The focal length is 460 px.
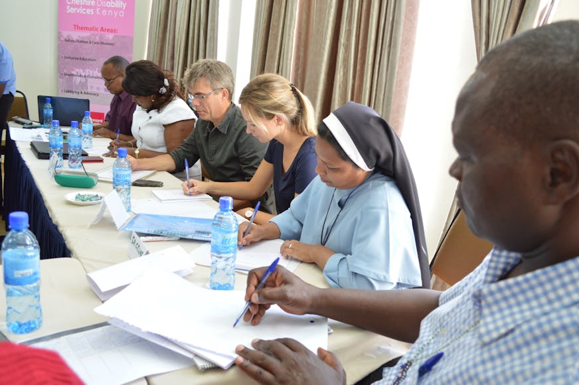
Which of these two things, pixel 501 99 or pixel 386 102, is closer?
pixel 501 99

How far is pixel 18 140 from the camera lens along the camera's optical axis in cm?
324

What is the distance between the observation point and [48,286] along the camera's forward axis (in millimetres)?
1193

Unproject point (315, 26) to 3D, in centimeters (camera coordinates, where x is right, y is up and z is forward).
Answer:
(18, 114, 312)

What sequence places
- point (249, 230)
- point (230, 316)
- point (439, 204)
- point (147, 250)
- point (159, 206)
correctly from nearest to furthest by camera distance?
point (230, 316), point (147, 250), point (249, 230), point (159, 206), point (439, 204)

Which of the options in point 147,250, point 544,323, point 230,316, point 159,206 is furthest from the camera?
point 159,206

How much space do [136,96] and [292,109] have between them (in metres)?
1.51

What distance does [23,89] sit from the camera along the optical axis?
583cm

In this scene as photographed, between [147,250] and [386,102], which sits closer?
[147,250]

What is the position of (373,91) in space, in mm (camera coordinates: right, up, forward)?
(504, 604, 2736)

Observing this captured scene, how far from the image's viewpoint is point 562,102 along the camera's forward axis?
581 mm

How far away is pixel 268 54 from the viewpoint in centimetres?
365

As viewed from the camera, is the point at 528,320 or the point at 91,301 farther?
the point at 91,301

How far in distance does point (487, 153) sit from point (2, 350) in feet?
2.04

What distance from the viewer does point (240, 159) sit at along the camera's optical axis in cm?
288

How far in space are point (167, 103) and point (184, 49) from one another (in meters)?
2.02

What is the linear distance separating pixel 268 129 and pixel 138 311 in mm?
1407

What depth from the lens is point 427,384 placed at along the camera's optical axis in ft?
2.52

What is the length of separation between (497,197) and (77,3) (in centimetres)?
621

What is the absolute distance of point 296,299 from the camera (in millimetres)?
1087

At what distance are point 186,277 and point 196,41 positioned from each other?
401 centimetres

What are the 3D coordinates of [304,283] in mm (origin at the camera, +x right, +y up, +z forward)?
(37, -226, 1128)

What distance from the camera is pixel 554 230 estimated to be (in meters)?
0.65
